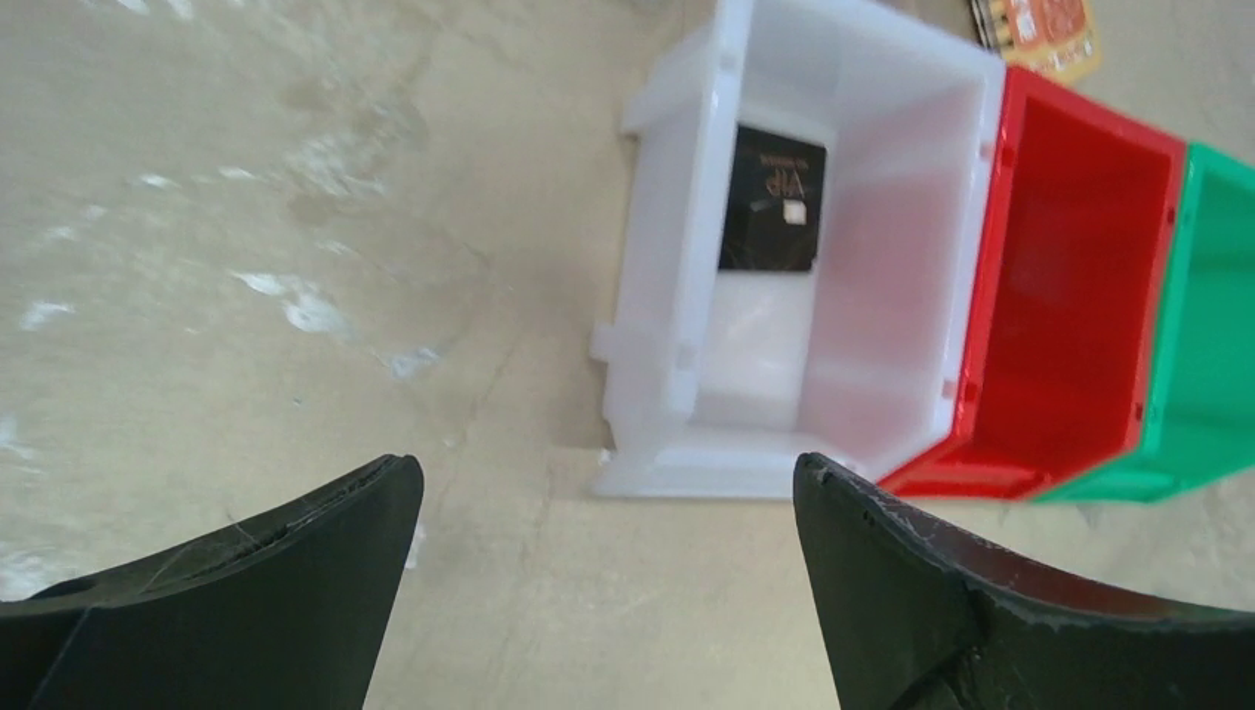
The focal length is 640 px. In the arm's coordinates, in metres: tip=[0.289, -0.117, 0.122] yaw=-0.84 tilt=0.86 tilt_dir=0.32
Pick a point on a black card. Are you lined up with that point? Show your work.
Black card: pixel (777, 163)
Where the gripper would land if lowered vertically: (499, 408)
Offset right in the picture ≈ 0.123 m
Offset up in the picture ≈ 0.104 m
Picture right, in the arm's axes = (cos(yaw), sin(yaw)) = (cos(-0.84), sin(-0.84)) = (0.667, -0.745)
Picture up, in the arm's axes = (-sin(yaw), cos(yaw)) = (0.745, 0.667)
Move = offset right · picture right + offset up · picture up = 0.123 · (0.667, -0.745) + 0.104 · (0.745, 0.667) = (0.160, -0.022) m
Target = tip + move = (0.289, -0.117) + (0.160, -0.022) = (0.449, -0.139) m
Length of the move = √(0.160² + (-0.022)²) = 0.162 m
Lined up (within 0.02 m)? 0.162 ≥ 0.02, so no
